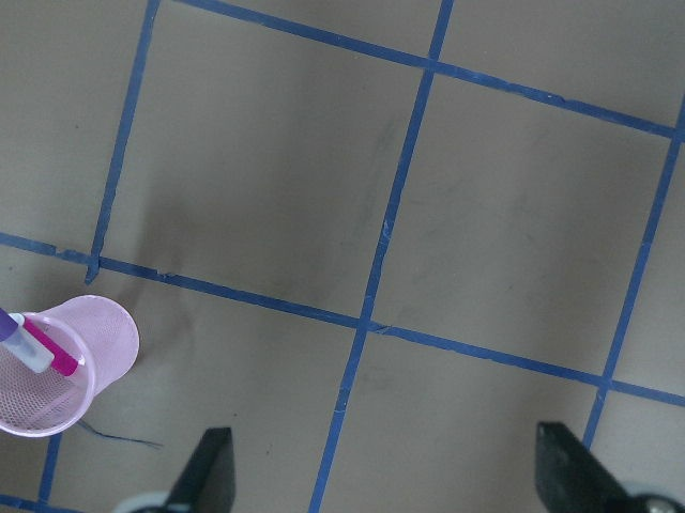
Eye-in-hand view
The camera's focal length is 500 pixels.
measured depth of the point at column 575, row 408 (millimetres)	473
the point at column 145, row 313 camera distance (millimetres)	447
the point at column 575, row 408 ↔ the point at column 158, row 150 distance (millimetres)	451
sensor-to-point at column 158, row 150 distance (millimetres)	433
range to the point at column 194, row 226 (millimetres)	441
distance camera to the point at column 487, row 336 (millimetres)	463
sensor-to-point at column 239, row 167 distance (millimetres)	438
